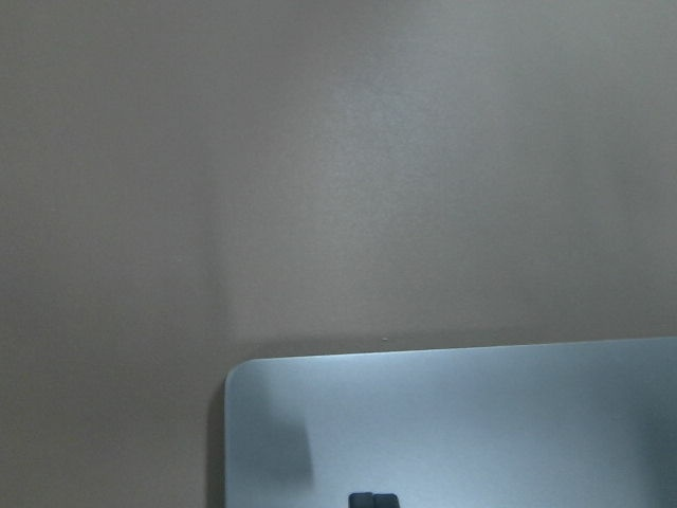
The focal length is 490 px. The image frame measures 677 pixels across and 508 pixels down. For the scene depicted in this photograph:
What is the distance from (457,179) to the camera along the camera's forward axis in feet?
0.782

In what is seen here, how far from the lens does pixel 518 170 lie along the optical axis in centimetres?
25.0

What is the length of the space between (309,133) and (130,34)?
0.285 ft

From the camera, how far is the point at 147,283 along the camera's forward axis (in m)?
0.189

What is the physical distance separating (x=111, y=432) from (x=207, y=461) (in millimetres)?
36

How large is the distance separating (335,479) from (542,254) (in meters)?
0.144

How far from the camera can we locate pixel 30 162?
188mm

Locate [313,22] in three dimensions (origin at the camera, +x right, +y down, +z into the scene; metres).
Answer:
(-0.012, -0.113, 0.237)

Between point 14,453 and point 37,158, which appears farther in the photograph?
point 37,158

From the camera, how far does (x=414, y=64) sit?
247 mm

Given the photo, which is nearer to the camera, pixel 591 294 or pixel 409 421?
pixel 409 421

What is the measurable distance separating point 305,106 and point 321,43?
3.5cm

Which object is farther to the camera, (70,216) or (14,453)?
(70,216)

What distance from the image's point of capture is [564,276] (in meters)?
0.242

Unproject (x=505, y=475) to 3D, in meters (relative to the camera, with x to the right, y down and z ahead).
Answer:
(0.068, 0.089, 0.200)

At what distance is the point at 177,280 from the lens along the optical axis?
0.193 m

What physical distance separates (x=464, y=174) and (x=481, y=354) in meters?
0.087

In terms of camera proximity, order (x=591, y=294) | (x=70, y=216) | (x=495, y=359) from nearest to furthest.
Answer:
1. (x=70, y=216)
2. (x=495, y=359)
3. (x=591, y=294)

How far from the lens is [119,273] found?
187 millimetres

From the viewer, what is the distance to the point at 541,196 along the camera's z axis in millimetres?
250

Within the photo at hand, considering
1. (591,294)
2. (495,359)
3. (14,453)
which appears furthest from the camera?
(591,294)

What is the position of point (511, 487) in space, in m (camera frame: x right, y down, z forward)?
(0.070, 0.094, 0.199)

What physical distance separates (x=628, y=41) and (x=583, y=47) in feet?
0.120
